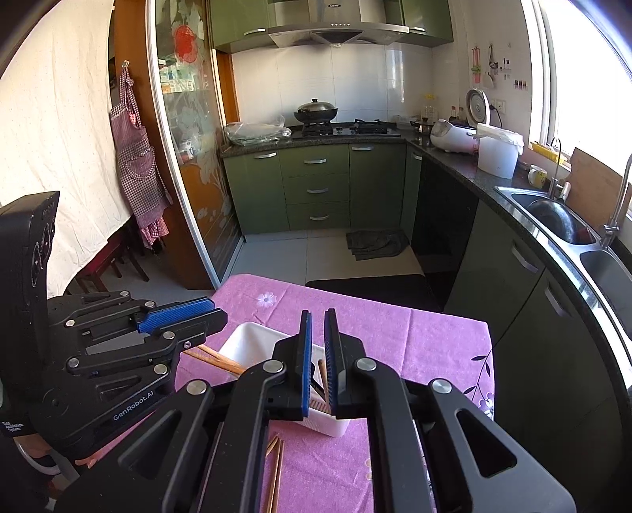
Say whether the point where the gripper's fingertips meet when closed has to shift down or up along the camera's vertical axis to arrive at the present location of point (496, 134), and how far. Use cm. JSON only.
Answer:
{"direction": "up", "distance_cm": 57.4}

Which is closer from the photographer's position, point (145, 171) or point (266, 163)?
point (145, 171)

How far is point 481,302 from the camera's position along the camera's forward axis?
772 mm

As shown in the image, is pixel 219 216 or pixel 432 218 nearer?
pixel 432 218

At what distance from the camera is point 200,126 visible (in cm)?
123.6

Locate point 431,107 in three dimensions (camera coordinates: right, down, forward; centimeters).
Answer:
(99.0, -129.1, 157.5)

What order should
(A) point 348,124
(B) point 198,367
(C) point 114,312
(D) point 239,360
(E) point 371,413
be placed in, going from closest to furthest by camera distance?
(E) point 371,413, (C) point 114,312, (D) point 239,360, (B) point 198,367, (A) point 348,124

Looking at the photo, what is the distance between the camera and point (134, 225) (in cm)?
187.7

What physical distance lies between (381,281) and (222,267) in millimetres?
1062

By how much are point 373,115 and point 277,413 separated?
221.0cm

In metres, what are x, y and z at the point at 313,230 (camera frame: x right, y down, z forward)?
(-0.007, -0.248, 2.020)

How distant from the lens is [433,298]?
1.304 metres

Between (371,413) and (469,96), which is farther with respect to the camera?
(469,96)

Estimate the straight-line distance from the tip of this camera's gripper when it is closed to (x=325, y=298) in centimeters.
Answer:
36.3

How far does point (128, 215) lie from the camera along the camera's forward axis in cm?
103.6

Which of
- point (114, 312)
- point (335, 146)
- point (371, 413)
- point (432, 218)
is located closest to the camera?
point (371, 413)

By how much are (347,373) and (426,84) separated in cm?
236.6

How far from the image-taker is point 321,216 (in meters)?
1.830

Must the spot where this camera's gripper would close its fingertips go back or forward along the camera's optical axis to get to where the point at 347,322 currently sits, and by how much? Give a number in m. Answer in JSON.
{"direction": "forward", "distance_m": 0.309}

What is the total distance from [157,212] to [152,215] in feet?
0.103

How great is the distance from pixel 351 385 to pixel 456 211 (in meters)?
1.094

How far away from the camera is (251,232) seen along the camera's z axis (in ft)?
6.351

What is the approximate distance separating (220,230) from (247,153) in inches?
21.98

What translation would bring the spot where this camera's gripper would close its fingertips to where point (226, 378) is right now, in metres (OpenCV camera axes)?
(-0.148, 0.164, 0.230)

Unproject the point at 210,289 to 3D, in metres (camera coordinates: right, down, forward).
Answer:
(-0.709, 0.202, 1.558)

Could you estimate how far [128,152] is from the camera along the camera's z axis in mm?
861

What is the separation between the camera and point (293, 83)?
5.318ft
